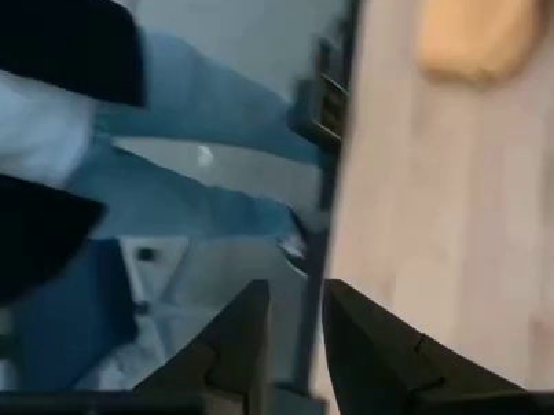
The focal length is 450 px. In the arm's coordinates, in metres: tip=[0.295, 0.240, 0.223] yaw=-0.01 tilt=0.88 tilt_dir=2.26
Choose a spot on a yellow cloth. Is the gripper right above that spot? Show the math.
Yellow cloth: at (481, 6)
Where the gripper would land: (500, 326)
Gap right in the image ≈ 0.025 m (measured in the arm's xy plane; from this camera angle, the point appears left of the landing spot)
Gap up in the image ≈ 0.213 m
Image right, in the arm's axes = (cos(yaw), sin(yaw)) = (cos(-0.01), sin(-0.01)) = (1.000, -0.010)
Image up, in the arm's axes = (-sin(yaw), cos(yaw)) = (0.010, 1.000)
Move = gap right × image right + gap up × image up = 0.025 × (1.000, -0.010) + 0.213 × (0.010, 1.000) = (0.027, 0.213) m
Goal = tip + move = (0.295, 0.240) + (0.027, 0.213) = (0.322, 0.453) m
Distance to move = √(0.027² + 0.213²) = 0.215 m
Lined up (within 0.02 m)? 0.215 ≥ 0.02, so no
